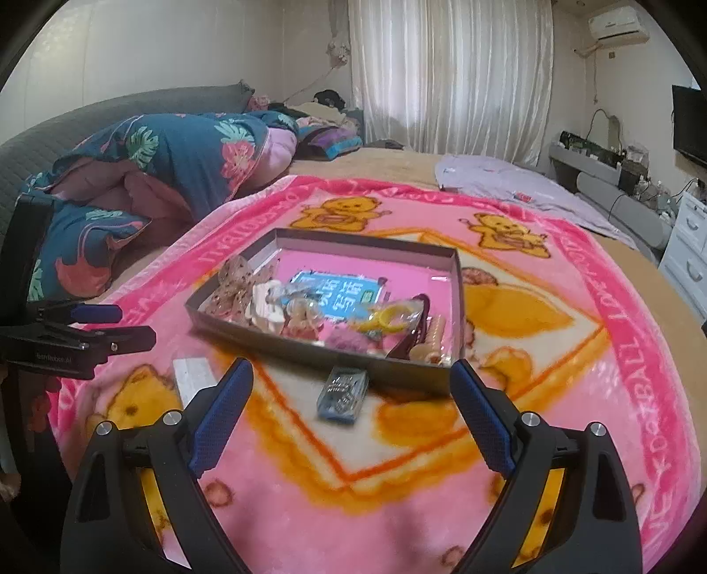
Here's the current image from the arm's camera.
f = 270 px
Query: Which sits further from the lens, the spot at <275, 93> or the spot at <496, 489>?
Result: the spot at <275, 93>
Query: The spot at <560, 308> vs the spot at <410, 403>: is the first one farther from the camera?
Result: yes
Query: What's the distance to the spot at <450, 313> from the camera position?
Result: 311 mm
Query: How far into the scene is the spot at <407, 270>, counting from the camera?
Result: 390 mm
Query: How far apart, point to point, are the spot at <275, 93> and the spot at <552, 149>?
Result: 2860 mm
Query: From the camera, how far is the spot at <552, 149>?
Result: 1916 mm
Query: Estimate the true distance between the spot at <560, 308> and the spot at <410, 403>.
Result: 274 mm
